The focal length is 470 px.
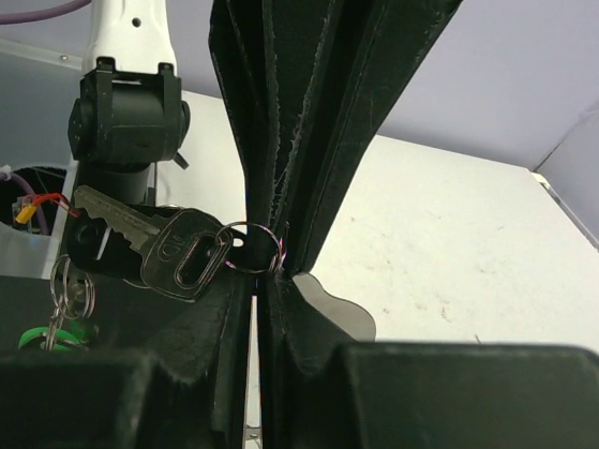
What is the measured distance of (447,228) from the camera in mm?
662

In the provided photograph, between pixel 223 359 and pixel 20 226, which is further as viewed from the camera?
pixel 20 226

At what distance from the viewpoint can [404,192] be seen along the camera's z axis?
69.0cm

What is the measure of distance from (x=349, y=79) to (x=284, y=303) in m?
0.052

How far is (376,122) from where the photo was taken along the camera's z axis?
0.109m

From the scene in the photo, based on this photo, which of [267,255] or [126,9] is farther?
[126,9]

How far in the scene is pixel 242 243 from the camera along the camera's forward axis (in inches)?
4.97

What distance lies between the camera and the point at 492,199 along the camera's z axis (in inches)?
30.83

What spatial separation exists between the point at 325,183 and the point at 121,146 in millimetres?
281

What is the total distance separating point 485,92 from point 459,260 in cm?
35.5

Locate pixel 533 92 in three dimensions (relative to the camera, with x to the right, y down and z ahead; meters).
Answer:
(0.405, -0.230, 0.833)

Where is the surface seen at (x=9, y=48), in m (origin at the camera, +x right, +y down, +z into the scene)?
(-0.382, -0.232, 0.576)

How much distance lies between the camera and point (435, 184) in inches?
29.41

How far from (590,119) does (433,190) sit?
1.254 feet

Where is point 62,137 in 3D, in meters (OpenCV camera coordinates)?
(-0.263, -0.097, 0.495)

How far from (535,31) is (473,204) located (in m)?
0.287

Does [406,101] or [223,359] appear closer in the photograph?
[223,359]

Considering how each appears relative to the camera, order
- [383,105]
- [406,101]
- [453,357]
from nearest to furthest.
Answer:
[453,357] < [383,105] < [406,101]

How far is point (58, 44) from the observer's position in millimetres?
601

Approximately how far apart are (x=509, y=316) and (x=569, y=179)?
46.5 centimetres

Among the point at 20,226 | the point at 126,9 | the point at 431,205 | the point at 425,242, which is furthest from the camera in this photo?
the point at 431,205

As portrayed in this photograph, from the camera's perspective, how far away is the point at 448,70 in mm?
767

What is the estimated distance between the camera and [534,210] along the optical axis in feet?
2.666
